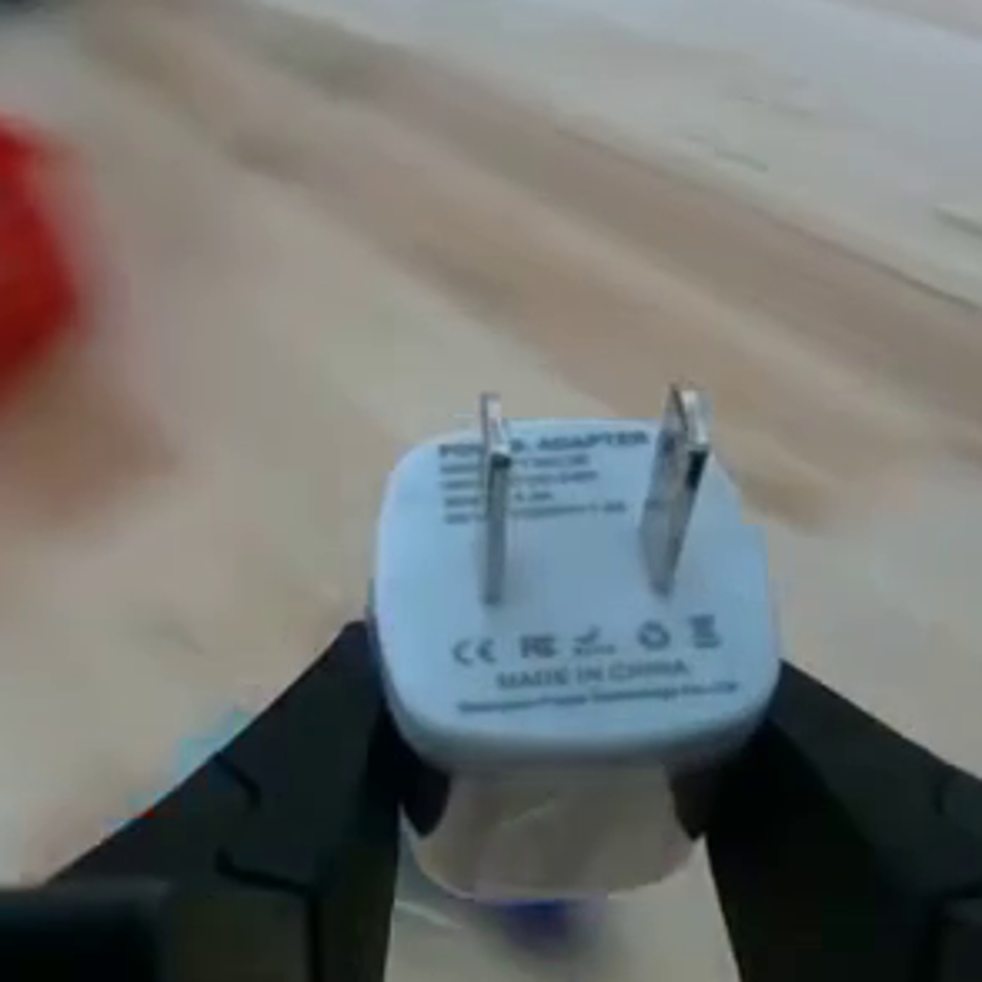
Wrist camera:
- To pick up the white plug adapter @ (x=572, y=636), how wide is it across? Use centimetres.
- Roughly 2.9 cm.
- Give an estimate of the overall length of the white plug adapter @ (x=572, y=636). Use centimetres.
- Roughly 4.1 cm.
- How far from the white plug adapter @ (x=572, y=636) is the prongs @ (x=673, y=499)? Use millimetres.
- Roughly 12 mm.
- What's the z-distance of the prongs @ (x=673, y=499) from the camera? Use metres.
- Roughly 0.079 m.
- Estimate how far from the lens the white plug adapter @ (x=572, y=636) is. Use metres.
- Roughly 0.078 m.
